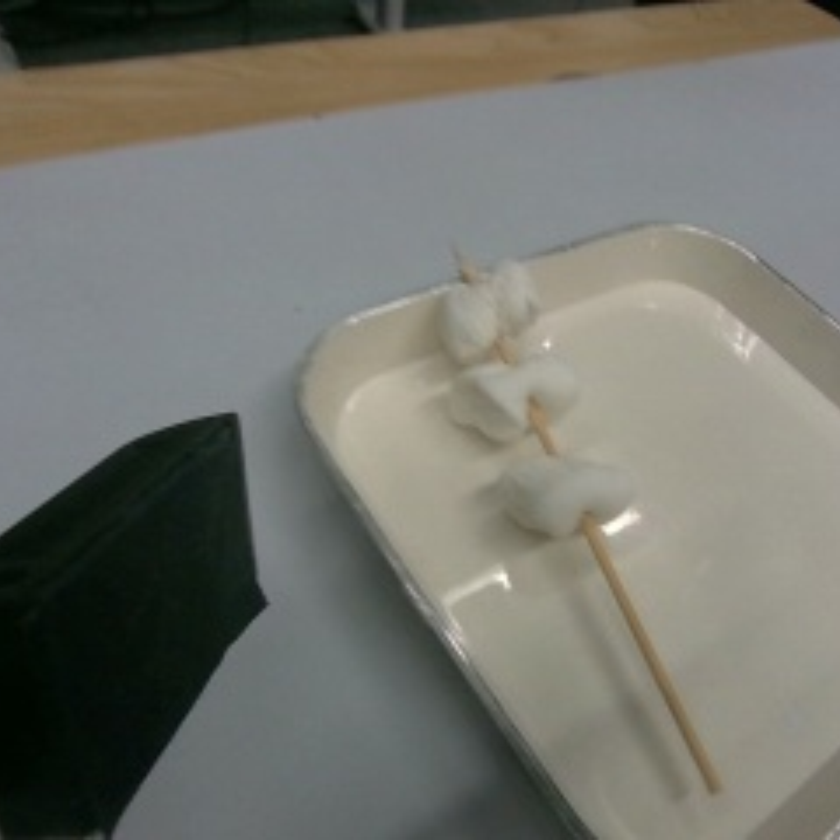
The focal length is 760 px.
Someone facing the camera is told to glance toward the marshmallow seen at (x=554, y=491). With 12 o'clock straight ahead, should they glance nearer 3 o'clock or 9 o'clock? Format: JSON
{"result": "9 o'clock"}

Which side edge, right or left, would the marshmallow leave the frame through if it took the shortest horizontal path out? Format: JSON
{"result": "right"}

